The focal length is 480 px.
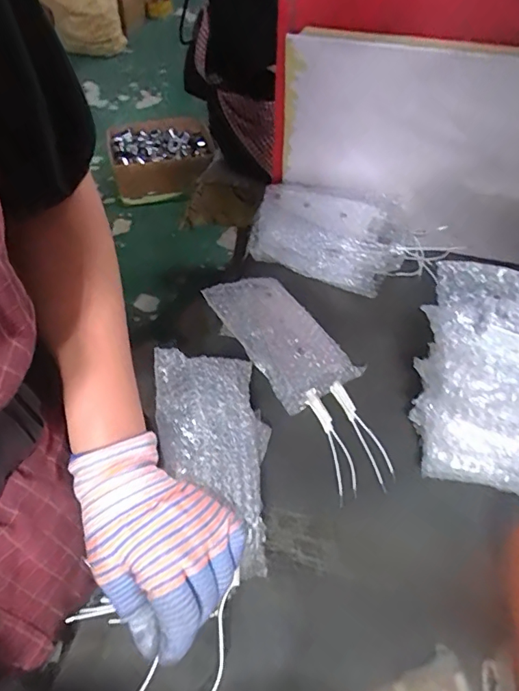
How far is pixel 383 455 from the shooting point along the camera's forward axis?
450 mm

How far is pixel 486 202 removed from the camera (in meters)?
0.610

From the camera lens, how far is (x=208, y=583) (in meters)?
0.302

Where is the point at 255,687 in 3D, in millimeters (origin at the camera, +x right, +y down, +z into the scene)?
(-3, 242, 336)

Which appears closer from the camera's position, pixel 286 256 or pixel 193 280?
pixel 286 256

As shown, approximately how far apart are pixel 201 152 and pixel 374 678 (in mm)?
2045

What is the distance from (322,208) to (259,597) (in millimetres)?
428

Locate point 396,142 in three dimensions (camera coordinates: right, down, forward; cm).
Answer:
(17.7, -26.3, 61.6)

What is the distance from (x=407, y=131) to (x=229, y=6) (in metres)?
0.601

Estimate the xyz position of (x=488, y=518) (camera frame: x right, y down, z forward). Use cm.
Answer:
(19.7, 14.9, 41.0)

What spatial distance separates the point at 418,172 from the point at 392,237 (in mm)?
133

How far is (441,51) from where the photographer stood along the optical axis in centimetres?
50.1

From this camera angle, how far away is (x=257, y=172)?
1.094 m

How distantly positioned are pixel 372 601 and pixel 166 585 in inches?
7.07

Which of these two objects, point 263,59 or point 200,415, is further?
point 263,59

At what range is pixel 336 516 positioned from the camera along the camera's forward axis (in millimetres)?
417

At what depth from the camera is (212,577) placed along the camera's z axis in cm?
30.5

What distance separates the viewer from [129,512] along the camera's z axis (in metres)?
0.303

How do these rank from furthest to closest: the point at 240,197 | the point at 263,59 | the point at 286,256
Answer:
the point at 240,197, the point at 263,59, the point at 286,256

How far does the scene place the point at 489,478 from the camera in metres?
0.393

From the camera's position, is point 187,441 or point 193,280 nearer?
point 187,441

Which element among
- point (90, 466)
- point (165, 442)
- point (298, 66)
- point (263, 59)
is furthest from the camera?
point (263, 59)

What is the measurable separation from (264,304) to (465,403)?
0.250 metres
